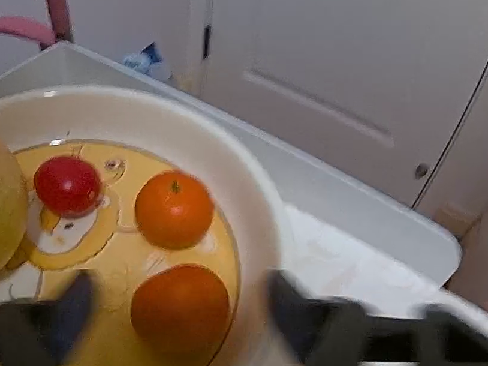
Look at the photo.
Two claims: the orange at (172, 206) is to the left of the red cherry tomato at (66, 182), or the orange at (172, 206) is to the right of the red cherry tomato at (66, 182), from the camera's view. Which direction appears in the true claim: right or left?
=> Right.
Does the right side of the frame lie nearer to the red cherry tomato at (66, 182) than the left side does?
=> No.
